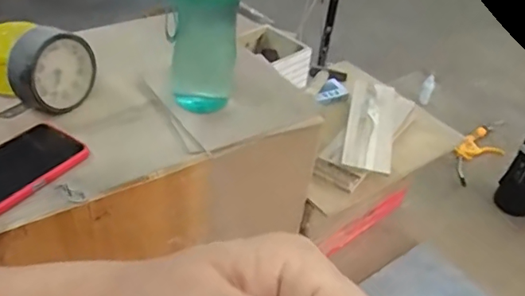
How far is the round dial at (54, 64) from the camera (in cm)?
60.1
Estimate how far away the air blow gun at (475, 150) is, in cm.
122.9
